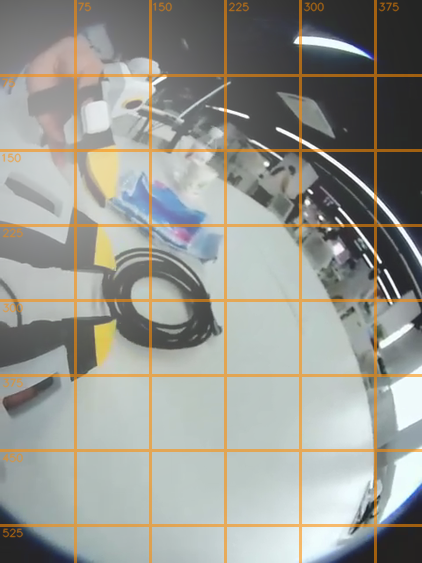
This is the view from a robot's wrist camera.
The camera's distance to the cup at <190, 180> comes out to 35.4cm.
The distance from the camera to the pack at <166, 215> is 24.7cm.
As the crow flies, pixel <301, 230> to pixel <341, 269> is 109.6cm.
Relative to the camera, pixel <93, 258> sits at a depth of 7.5cm.
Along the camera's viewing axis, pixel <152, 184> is 25.6cm out.
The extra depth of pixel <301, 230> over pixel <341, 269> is 57.1cm.
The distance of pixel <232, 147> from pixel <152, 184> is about 542.3cm.
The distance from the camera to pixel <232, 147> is 400.6cm.
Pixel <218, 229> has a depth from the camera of 38.1cm.
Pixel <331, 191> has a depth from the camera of 325.0cm.
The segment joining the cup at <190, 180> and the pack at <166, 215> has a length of 17.0cm.
